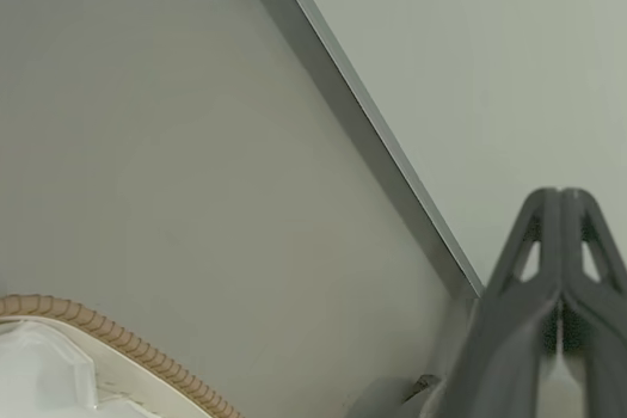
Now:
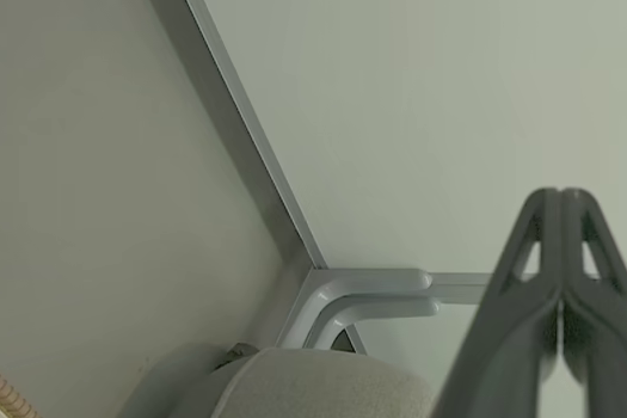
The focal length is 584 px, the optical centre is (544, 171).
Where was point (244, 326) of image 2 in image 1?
[426, 359]
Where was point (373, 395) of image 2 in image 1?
[551, 414]
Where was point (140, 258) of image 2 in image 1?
[331, 304]
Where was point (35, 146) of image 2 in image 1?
[238, 217]
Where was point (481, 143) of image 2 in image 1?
[619, 158]
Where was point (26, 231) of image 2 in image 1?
[240, 290]
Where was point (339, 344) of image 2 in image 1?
hidden
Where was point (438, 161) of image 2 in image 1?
[580, 181]
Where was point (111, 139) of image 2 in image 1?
[295, 202]
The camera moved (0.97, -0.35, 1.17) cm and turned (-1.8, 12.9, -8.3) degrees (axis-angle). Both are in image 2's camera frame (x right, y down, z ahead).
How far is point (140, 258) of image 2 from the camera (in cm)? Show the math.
Same point in image 1: (331, 304)
Lens distortion: too large to triangulate
Estimated depth ~ 61.8 cm
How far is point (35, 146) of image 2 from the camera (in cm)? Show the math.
Same point in image 1: (238, 217)
Lens distortion: too large to triangulate
Estimated depth ~ 49.8 cm
